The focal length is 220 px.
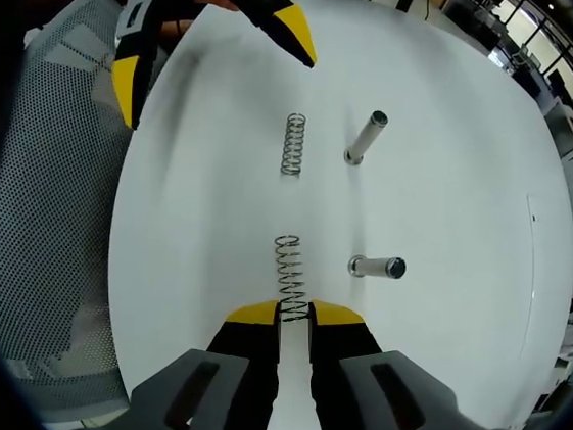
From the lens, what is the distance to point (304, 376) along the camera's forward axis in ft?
0.44

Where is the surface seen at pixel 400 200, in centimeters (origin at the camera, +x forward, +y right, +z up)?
(16.9, 9.9, 1.2)

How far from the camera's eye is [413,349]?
0.14 m

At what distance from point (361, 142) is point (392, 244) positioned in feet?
0.28

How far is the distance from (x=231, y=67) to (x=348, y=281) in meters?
0.24

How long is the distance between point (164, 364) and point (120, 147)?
22.4 cm

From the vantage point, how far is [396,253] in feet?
0.52

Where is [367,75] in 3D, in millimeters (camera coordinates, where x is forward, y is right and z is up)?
(201, 95, 163)

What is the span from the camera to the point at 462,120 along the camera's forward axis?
20.2cm

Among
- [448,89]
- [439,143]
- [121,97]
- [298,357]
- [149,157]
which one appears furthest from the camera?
[448,89]

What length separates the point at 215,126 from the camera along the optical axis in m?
0.17

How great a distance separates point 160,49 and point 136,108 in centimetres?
20.2

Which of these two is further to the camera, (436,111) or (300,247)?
(436,111)

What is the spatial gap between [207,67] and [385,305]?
296 millimetres

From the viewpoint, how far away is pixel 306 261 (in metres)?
0.15

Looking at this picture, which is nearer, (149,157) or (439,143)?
(149,157)

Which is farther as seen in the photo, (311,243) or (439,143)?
(439,143)

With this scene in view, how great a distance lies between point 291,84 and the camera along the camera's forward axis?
0.19 m

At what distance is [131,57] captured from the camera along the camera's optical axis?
79mm

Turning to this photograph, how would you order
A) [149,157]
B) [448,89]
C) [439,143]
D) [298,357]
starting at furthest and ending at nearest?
[448,89] → [439,143] → [149,157] → [298,357]

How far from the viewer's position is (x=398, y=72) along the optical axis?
0.687 ft

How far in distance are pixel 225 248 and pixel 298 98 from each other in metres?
0.15

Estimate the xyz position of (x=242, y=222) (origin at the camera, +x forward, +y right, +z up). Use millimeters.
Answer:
(158, -33, -5)
